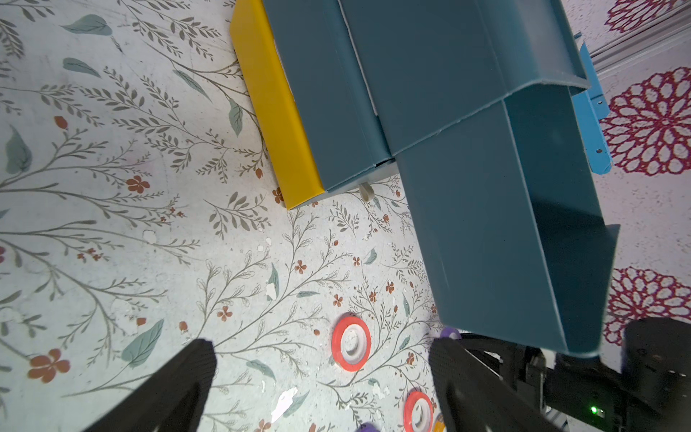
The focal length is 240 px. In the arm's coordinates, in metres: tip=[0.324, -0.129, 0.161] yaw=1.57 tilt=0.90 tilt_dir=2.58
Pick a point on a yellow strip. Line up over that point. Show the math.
Yellow strip: pixel (293, 164)
Going straight down, the gripper lands at: (232, 312)
Offset right in the picture ~ 0.032 m
Offset up in the picture ~ 0.127 m
Picture right, in the arm's axes = (cos(yaw), sin(yaw)) = (cos(1.57), sin(1.57)) = (0.001, 1.000)
Picture up, in the arm's axes = (-sin(yaw), cos(yaw)) = (-1.000, 0.001)
Move = offset right * picture right + offset up * picture up = 0.032 * (0.001, 1.000) + 0.127 * (-1.000, 0.001) = (-0.127, 0.032) m
Target = tip + move = (0.324, -0.129) + (-0.127, 0.032) = (0.197, -0.097) m
Length of the move = sqrt((-0.127)**2 + 0.032**2) = 0.131 m
Lined up before moving (within 0.02 m)? 0.131 >= 0.02, so no
